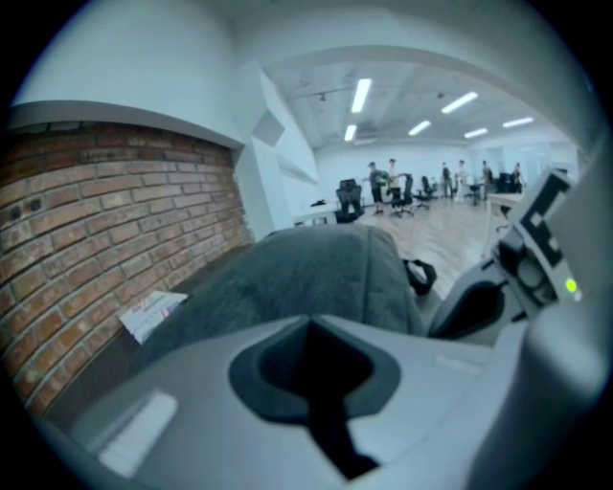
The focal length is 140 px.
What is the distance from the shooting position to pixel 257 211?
38.91 inches

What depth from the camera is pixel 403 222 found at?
293.8 centimetres

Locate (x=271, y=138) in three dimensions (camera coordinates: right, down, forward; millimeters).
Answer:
(-295, -898, 1017)

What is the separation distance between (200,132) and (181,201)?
362mm

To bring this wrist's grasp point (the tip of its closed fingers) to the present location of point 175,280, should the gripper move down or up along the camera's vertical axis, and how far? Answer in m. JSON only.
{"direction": "down", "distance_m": 0.085}

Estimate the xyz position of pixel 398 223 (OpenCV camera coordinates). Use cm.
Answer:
(208.5, -52.1, 294.9)

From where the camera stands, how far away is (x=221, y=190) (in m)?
0.774

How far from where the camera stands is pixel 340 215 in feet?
9.623

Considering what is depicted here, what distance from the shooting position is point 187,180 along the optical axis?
0.538 m

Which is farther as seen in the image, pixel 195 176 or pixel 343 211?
pixel 343 211

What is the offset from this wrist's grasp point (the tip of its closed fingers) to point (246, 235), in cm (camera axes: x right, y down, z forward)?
(-43.9, -12.8, 87.6)

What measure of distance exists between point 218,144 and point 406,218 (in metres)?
3.875

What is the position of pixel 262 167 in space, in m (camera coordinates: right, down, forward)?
(-0.314, -0.559, 0.931)

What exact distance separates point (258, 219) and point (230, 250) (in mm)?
323

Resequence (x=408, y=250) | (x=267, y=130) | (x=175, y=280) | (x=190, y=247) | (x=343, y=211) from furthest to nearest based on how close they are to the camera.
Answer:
(x=343, y=211)
(x=408, y=250)
(x=267, y=130)
(x=190, y=247)
(x=175, y=280)

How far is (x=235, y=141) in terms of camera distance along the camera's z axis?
0.731 m

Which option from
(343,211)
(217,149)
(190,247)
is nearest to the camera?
(190,247)

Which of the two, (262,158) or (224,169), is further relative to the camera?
(262,158)

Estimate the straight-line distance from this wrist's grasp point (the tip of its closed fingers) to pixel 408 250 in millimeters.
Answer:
2286

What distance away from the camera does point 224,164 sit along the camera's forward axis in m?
0.798

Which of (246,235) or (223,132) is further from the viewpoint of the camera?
(246,235)

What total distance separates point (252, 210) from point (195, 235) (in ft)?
1.573

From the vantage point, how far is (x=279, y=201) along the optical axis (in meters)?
1.146

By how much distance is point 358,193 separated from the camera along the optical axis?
2.558 meters

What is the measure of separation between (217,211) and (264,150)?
2.049 feet

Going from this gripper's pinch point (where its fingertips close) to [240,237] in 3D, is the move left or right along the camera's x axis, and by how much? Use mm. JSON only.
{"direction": "left", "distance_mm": 452}

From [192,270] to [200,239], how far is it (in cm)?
15.4
